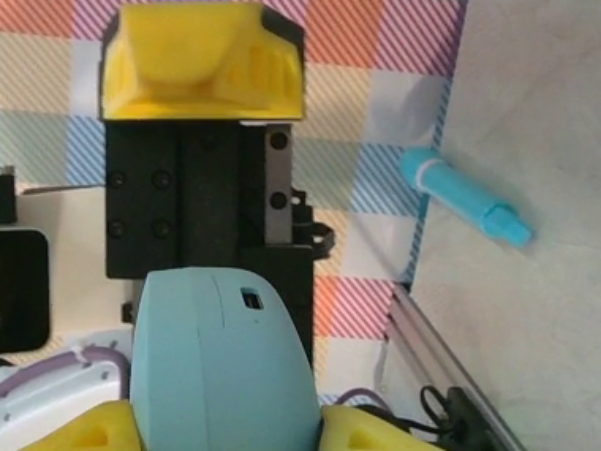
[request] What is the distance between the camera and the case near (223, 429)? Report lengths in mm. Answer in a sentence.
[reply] The case near (223, 429) sits about 80 mm away.
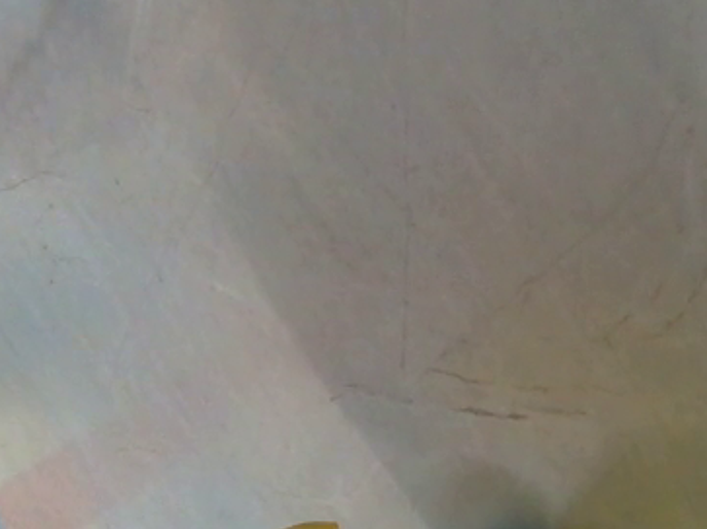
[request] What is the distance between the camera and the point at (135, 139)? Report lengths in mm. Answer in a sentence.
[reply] The point at (135, 139) sits about 112 mm away.
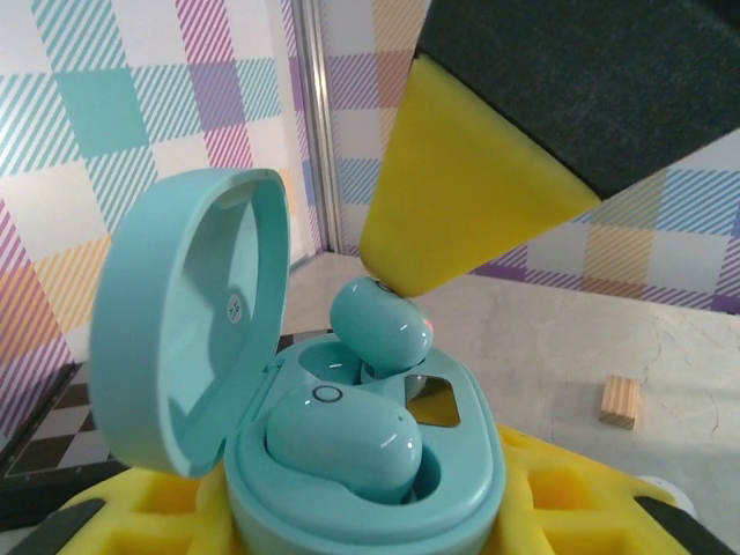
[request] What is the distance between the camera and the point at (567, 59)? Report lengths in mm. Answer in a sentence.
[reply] The point at (567, 59) sits about 60 mm away.
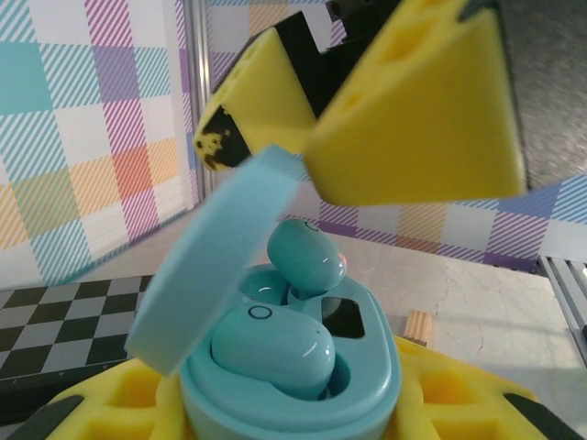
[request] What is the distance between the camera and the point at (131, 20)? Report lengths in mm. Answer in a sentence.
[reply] The point at (131, 20) sits about 630 mm away.
